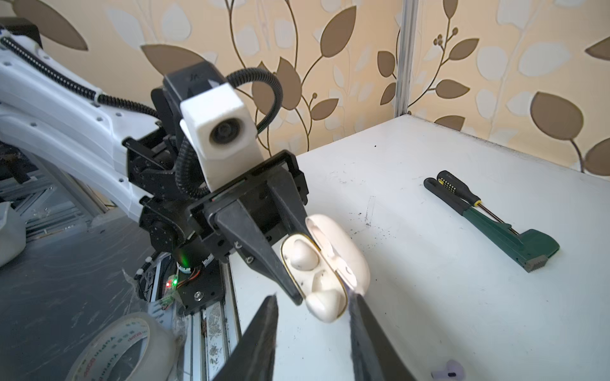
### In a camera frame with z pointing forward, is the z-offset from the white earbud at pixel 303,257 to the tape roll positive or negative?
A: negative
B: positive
B: positive

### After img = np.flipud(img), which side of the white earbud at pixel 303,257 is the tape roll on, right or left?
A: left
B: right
A: left

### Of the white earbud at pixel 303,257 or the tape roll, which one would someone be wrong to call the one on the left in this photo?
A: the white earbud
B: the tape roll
A: the white earbud

